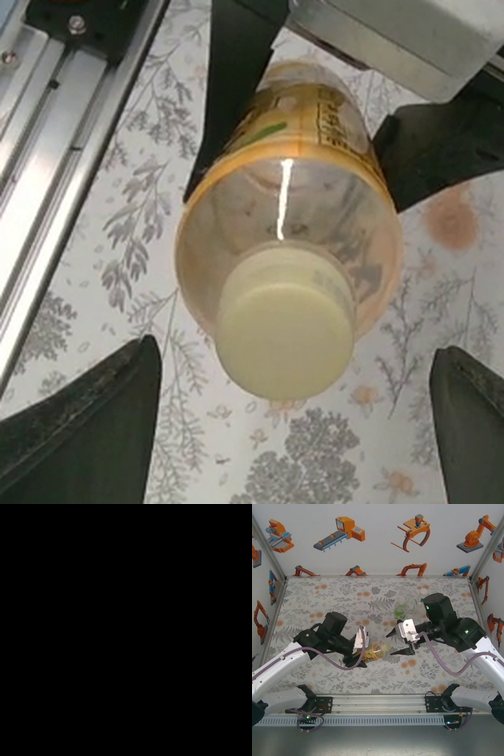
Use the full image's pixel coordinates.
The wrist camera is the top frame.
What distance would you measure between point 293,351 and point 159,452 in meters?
0.315

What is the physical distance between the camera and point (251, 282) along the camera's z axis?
0.494 feet

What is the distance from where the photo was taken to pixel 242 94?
9.33 inches

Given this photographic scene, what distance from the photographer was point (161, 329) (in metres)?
0.466

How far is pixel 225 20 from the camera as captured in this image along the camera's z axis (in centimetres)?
21.3

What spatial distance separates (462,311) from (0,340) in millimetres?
317

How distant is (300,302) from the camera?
0.147 metres

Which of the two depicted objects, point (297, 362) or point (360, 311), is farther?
point (360, 311)

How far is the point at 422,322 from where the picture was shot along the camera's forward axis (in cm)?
51.1

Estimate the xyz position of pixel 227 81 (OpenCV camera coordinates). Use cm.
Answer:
(-0.8, -5.5, 23.5)

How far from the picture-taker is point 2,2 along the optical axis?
0.508 m

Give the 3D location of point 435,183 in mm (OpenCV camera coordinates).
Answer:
(62, -23, 238)

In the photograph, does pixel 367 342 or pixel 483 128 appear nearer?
pixel 483 128

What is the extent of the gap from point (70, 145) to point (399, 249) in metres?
0.345

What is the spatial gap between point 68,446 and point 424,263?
458 millimetres

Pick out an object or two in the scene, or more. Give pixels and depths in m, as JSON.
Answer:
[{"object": "pale round cap", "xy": [285, 324], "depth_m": 0.149}]

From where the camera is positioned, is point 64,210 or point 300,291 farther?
point 64,210

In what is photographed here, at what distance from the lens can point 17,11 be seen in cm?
50.9
